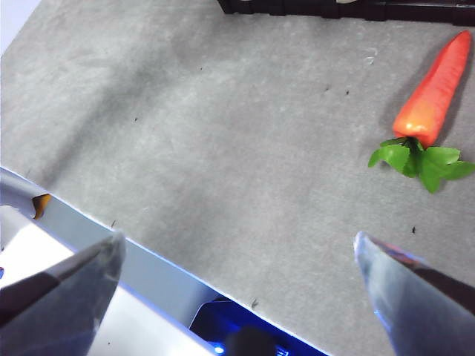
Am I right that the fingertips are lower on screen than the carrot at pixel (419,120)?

Yes.

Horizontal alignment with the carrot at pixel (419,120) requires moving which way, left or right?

Right!

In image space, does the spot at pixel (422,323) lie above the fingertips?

No.

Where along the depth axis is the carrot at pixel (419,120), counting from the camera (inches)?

It's 11.6 inches away.

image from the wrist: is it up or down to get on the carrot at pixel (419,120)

Needs to go up.

